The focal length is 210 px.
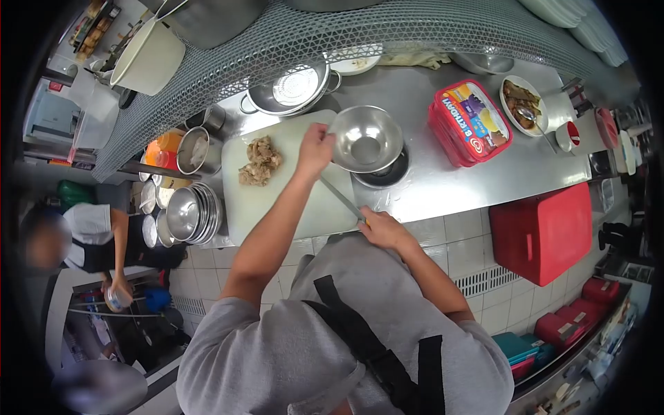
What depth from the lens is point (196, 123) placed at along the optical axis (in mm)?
626

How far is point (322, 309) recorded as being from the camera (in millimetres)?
222

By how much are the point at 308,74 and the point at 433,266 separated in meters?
0.595

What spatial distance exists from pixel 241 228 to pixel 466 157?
25.30 inches

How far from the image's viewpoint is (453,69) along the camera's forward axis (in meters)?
0.543

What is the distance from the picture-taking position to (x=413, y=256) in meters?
0.387

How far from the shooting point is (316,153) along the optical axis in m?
0.377

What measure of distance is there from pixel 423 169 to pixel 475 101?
0.793 feet

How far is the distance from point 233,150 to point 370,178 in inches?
16.97

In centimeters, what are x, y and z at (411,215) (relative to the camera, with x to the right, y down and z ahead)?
(20.0, 2.7, 54.8)

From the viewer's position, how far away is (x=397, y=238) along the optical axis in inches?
16.01

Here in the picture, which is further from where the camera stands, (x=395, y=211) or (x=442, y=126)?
(x=395, y=211)

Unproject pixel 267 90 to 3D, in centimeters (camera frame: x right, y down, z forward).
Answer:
(-20.9, -34.5, 55.4)

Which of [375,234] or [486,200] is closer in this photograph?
[375,234]

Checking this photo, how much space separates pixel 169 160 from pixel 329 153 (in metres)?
0.596

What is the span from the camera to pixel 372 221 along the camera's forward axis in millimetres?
450

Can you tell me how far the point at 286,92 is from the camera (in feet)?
1.825

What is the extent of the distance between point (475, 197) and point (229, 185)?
2.407 feet

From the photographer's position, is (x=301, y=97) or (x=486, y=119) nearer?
(x=486, y=119)

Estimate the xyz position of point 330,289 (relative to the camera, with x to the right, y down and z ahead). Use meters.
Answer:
(-0.007, 0.105, 0.253)

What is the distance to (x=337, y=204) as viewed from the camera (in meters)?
0.564
